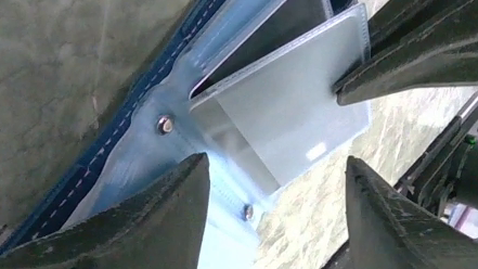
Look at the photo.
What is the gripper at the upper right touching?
It is touching a pale, flat card.
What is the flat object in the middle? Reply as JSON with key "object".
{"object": "pale card"}
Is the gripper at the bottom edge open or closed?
The gripper at the bottom edge is open.
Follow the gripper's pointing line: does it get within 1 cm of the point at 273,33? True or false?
false
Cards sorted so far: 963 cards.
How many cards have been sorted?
963 cards
